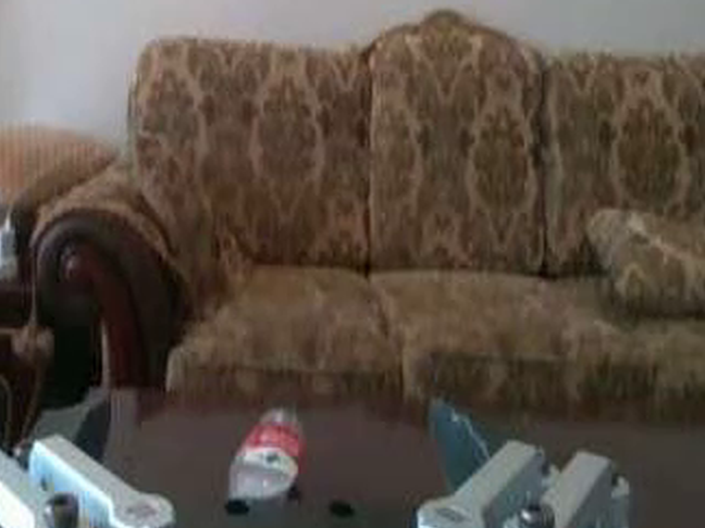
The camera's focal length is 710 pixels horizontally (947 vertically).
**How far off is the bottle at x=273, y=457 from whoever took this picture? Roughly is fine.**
91 centimeters

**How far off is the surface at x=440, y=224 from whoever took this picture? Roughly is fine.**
219 centimeters

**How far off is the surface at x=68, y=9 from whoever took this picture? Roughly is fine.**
228 centimeters

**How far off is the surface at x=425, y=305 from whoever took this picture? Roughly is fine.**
183 centimeters

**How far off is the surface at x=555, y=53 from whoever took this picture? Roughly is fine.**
232 centimeters

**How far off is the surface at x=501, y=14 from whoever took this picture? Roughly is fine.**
248 centimeters

